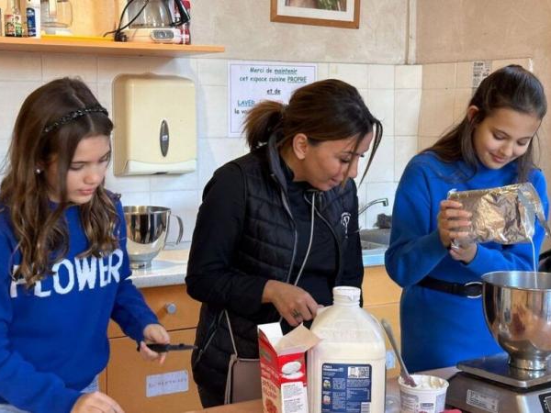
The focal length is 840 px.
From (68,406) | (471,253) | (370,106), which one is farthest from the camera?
(370,106)

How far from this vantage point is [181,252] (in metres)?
3.07

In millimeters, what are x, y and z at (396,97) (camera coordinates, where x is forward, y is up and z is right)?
(3694, 481, 533)

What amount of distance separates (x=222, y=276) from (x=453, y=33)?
7.15 ft

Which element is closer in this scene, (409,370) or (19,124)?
(19,124)

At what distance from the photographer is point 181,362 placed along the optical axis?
9.25ft

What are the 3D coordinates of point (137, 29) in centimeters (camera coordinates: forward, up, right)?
(291, 61, -48)

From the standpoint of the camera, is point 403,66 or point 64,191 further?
point 403,66

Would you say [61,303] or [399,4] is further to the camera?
[399,4]

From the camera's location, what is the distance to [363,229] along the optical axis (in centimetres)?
364

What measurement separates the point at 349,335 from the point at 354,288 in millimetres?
80

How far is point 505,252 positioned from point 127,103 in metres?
1.66

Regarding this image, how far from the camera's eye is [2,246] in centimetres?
144

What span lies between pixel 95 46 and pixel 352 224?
1.35 m

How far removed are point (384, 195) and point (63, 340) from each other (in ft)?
7.73

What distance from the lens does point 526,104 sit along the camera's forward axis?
1.73 meters

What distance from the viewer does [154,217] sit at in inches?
108

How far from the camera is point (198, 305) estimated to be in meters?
2.80

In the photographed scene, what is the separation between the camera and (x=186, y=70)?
3211 mm

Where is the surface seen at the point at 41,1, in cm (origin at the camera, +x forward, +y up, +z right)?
(285, 70, -80)

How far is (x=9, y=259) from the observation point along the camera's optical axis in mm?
1442

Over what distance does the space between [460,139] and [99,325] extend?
0.87m

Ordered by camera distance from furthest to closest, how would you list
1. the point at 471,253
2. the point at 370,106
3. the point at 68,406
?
1. the point at 370,106
2. the point at 471,253
3. the point at 68,406
